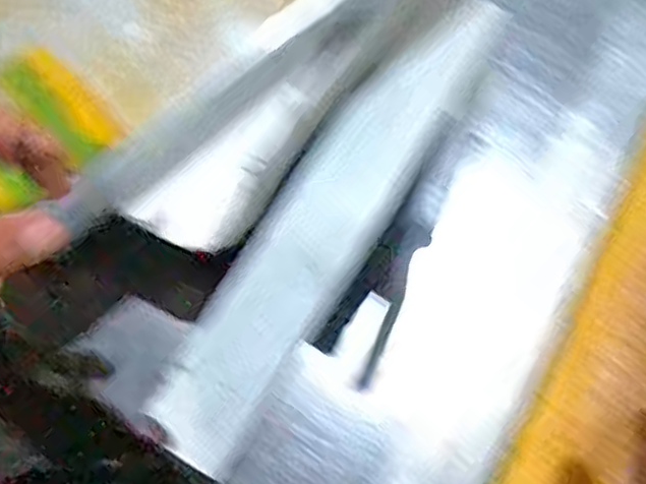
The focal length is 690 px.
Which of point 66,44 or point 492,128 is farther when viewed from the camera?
point 492,128

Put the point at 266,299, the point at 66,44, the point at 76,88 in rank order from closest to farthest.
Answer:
1. the point at 76,88
2. the point at 66,44
3. the point at 266,299

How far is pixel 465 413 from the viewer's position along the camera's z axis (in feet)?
1.76

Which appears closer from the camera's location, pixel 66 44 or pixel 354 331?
pixel 66 44

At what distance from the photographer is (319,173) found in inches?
21.71

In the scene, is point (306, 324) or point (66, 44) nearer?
point (66, 44)

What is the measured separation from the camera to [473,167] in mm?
583

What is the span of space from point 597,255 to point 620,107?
6.15 inches

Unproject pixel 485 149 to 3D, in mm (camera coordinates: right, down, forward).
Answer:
(140, -79, 588)

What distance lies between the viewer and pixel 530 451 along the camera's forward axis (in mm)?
511

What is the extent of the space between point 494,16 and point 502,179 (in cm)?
14.0

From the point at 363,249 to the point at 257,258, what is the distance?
0.289 ft

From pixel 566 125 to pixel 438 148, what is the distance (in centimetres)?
12.8

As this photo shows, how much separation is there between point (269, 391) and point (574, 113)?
0.36 meters

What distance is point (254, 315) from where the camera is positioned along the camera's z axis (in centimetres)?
53.6

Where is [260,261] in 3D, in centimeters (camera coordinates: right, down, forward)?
(-4.9, 1.6, 53.7)

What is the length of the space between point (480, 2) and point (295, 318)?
1.014 feet

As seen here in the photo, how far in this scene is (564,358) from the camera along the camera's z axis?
52.6 centimetres

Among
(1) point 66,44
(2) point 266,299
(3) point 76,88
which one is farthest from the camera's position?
(2) point 266,299

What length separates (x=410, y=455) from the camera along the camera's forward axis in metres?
0.53

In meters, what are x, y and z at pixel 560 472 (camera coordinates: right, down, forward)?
(0.172, 0.167, 0.499)

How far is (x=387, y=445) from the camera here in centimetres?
53.8

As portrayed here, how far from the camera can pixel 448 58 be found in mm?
580
